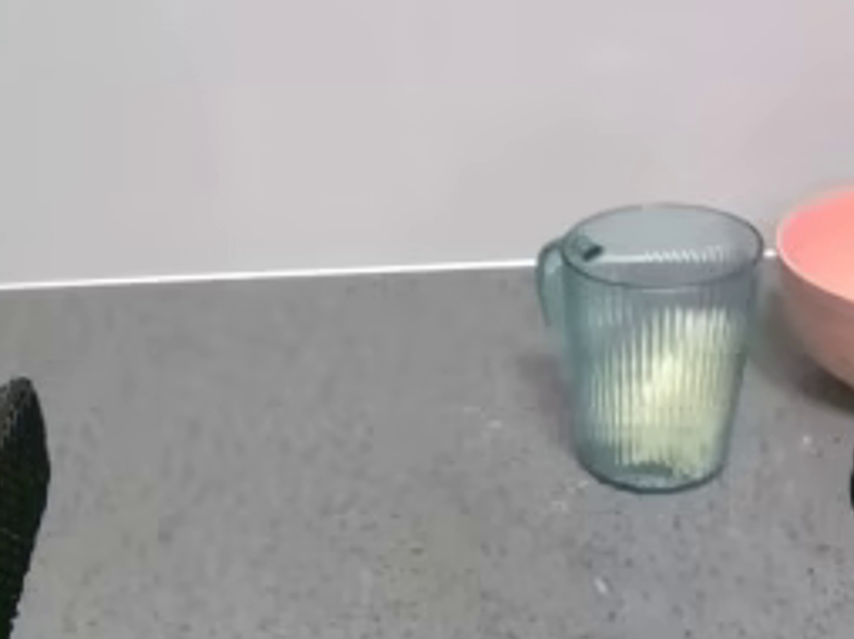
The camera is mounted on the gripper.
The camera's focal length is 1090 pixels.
In the real world, the longest dimension of the cup is about 132 millimeters.
Measured across, the cup comes to 83 millimeters.
